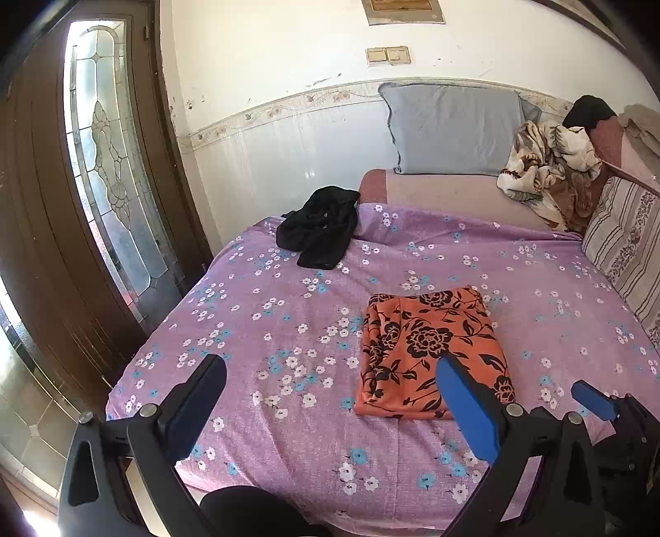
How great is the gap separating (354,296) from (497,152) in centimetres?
77.6

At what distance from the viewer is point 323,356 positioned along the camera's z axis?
1.498 feet

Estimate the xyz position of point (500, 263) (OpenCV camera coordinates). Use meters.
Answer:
(0.497, -0.059, 0.608)

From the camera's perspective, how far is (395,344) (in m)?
0.394

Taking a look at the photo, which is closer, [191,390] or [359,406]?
[191,390]

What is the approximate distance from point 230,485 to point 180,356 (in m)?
0.330

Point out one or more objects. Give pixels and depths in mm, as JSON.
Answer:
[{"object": "purple flowered bedsheet", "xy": [289, 322], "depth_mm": 554}, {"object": "grey pillow", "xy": [454, 128], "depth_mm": 709}, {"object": "crumpled black garment", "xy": [322, 227], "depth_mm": 796}]

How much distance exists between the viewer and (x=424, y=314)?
432mm

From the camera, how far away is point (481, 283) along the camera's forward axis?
55.4cm

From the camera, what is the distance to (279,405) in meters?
0.370

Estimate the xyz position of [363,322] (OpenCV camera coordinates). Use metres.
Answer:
(0.071, 0.079, 0.515)

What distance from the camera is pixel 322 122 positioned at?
0.908m

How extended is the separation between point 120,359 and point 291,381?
796 mm

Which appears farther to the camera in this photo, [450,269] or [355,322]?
[450,269]

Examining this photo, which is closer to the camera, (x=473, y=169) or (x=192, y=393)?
(x=192, y=393)

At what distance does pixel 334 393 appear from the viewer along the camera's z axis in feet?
1.250

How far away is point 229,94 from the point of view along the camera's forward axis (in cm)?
88.0

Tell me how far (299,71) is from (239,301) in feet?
3.163
